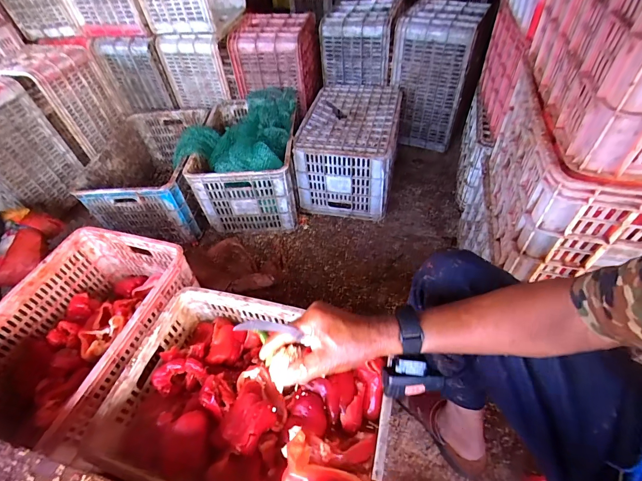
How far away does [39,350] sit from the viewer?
0.84 m

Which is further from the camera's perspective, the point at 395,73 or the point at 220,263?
the point at 395,73

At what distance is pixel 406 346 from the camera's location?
38.0cm

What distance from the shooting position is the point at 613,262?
0.59 metres

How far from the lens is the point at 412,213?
1.25 metres

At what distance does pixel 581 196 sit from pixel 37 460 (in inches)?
36.43

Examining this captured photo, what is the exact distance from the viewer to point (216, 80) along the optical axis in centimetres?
139.8

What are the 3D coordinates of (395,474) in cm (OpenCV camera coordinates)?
(16.3, 51.2, 71.7)

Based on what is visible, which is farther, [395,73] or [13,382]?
[395,73]

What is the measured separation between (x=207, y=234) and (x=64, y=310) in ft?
1.56

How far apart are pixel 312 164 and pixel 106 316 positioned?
2.533 ft

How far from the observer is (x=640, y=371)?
1.381ft

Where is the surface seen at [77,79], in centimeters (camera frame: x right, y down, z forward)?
(-104.0, -68.7, 139.7)

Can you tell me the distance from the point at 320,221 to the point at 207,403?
779 mm

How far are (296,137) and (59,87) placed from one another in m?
1.02

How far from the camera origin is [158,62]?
141.4 centimetres

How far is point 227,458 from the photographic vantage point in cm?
56.4

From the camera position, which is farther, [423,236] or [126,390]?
[423,236]

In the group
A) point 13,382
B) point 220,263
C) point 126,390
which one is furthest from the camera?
point 220,263

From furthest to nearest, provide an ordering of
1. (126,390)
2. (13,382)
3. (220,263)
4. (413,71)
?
(413,71) > (220,263) > (13,382) > (126,390)

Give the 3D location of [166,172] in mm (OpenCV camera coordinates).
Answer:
(-738, -326, 1568)

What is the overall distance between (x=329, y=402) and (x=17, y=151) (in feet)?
4.76

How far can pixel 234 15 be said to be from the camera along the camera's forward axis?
1.51 metres
